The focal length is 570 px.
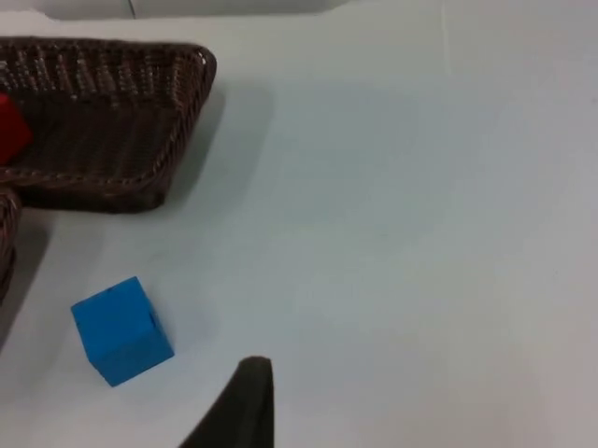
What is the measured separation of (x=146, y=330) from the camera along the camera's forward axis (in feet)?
1.273

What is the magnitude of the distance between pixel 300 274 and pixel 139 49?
0.282 meters

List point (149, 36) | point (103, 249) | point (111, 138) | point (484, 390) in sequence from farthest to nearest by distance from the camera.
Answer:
point (149, 36)
point (111, 138)
point (103, 249)
point (484, 390)

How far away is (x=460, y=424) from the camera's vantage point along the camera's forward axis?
0.378m

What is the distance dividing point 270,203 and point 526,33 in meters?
0.359

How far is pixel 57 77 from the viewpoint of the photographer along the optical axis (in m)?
0.592

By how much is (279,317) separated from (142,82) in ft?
0.970

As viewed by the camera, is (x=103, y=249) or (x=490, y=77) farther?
(x=490, y=77)

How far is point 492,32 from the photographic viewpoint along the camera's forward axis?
639mm

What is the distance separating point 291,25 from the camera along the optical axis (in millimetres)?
680

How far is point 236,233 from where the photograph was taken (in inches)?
19.37

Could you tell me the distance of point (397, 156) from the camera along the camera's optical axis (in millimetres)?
533

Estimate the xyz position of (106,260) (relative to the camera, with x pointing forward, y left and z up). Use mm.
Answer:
(486, 163, -17)

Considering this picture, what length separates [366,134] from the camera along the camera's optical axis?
0.554 meters

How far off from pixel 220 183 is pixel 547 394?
0.321m

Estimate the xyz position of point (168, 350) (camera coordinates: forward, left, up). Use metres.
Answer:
(0.417, 0.094, -0.081)

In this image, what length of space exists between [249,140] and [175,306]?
0.637 feet

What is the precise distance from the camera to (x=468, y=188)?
50.2 centimetres

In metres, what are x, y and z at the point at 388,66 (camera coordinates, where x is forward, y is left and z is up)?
(0.616, -0.097, 0.188)

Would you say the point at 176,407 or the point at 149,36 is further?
the point at 149,36

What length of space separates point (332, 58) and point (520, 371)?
39.5cm

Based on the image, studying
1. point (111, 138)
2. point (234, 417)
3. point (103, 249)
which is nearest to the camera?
point (234, 417)

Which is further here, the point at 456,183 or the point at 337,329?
the point at 456,183
